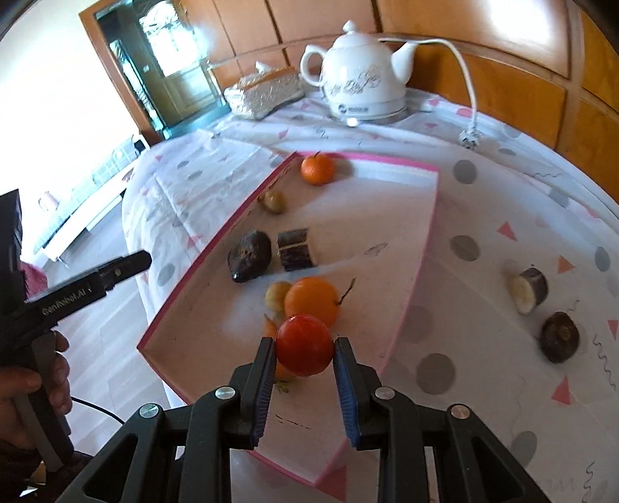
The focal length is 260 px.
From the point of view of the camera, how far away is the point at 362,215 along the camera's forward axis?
255 mm

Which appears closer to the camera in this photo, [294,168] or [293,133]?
[294,168]

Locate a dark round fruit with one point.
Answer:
[561, 338]

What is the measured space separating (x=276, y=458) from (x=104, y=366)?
1221 millimetres

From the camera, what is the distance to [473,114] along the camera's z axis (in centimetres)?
26.1

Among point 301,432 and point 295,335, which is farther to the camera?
point 301,432

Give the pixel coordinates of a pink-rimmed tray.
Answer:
(391, 251)

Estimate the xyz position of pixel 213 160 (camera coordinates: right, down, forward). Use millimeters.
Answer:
(-188, -184, 460)

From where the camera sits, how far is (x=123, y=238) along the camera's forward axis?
1.46 metres

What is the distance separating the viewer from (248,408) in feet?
0.22

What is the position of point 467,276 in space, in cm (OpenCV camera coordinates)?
(13.6, 1.8, 18.8)

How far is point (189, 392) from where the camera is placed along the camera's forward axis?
169 mm

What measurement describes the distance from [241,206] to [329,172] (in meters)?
0.11

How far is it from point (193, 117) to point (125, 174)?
231.4 centimetres

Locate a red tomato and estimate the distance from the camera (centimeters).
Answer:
(304,350), 10.9 centimeters

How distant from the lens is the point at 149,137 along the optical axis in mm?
1976

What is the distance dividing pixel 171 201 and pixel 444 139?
46.1 centimetres

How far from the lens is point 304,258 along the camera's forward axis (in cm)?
20.4

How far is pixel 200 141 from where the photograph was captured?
57.5cm

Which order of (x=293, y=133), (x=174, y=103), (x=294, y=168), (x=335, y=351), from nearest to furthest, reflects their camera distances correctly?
1. (x=335, y=351)
2. (x=294, y=168)
3. (x=293, y=133)
4. (x=174, y=103)
